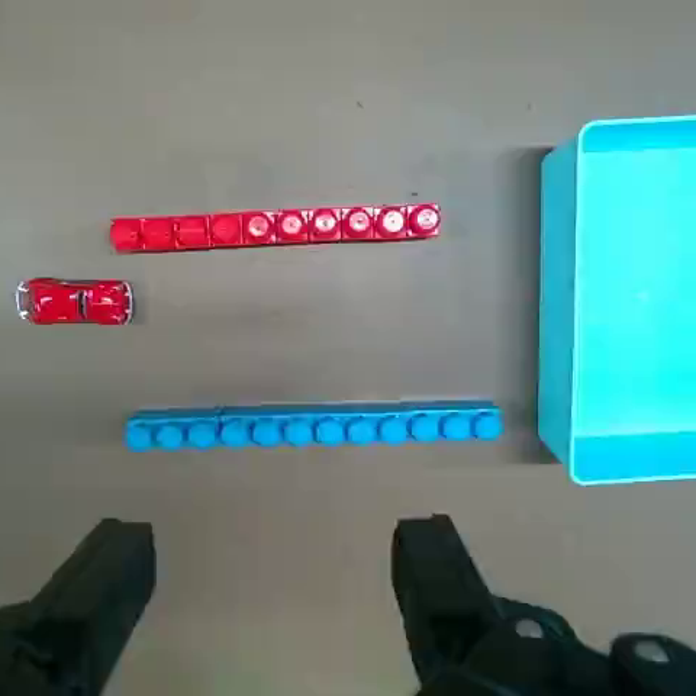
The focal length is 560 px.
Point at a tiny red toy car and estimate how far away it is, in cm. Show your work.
Pixel: (77, 303)
Edges: (74, 321), (75, 279)
Span in pixels = √((75 − 74)² + (321 − 279)²) = 42 px
True span ≈ 4.2 cm
Distance from the camera = focal length × true span / span in pixels = 560 × 4.2 / 42 = 56.0 cm
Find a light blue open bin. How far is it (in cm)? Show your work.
Pixel: (561, 305)
Edges: (653, 118), (653, 480)
Span in pixels = 480 − 118 = 362 px
True span ≈ 32.8 cm
Distance from the camera = focal length × true span / span in pixels = 560 × 32.8 / 362 = 50.7 cm
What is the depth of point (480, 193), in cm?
56.6
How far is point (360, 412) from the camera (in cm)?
57.1
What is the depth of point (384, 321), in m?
0.587
